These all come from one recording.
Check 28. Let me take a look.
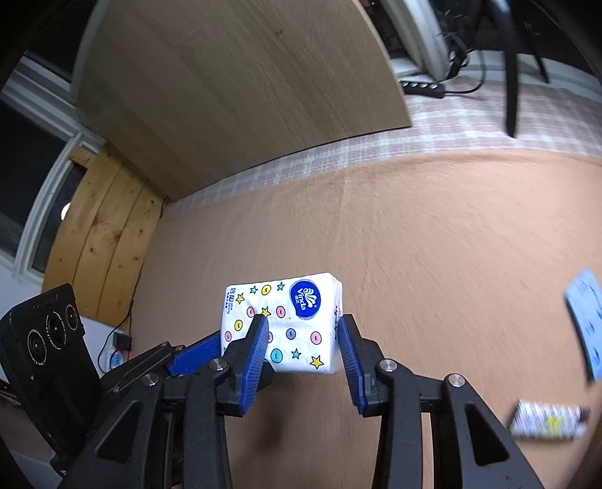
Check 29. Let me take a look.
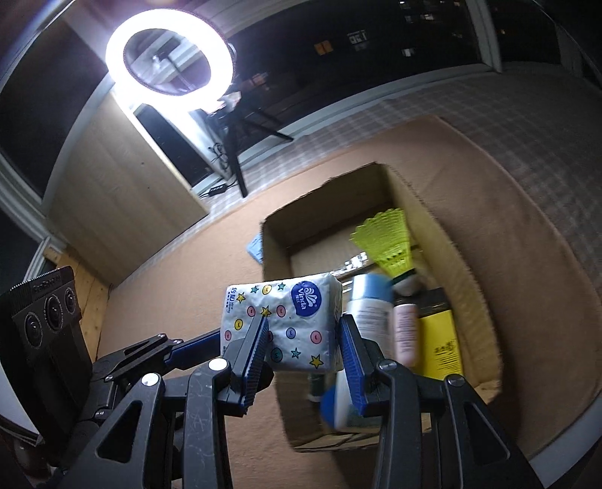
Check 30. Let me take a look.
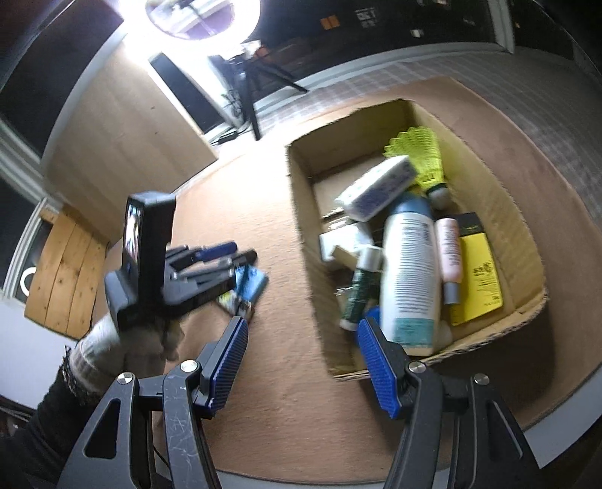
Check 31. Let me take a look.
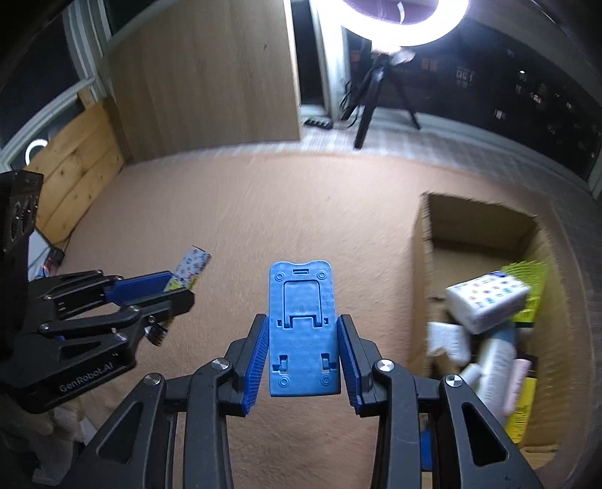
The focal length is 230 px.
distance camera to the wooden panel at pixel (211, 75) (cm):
33.5
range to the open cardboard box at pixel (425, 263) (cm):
18.0
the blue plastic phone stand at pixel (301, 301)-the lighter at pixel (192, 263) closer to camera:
blue plastic phone stand
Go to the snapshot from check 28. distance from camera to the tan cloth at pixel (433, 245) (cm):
15.1
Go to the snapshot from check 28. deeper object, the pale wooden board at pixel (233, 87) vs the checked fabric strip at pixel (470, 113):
pale wooden board
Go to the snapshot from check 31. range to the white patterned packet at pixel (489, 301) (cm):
14.1
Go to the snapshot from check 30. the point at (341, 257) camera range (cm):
19.3
